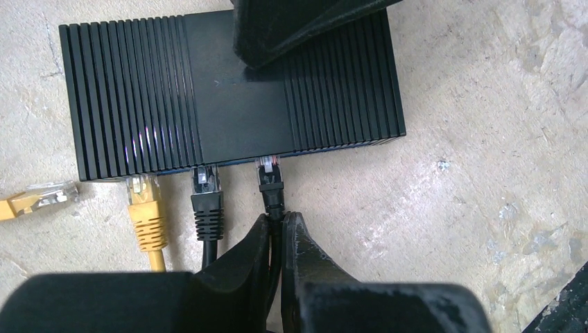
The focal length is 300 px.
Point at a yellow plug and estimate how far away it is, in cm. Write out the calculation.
Location: (145, 211)
Endpoints: (134, 226), (164, 221)
Size in the image = √((164 − 134)² + (226 − 221)²) = 30 px
Physical size ≈ 1.3 cm
Distance = focal length × physical size / size in the image = 300 × 1.3 / 30 = 13.0 cm
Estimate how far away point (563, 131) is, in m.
0.17
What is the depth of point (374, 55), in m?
0.13
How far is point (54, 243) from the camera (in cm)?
14.4
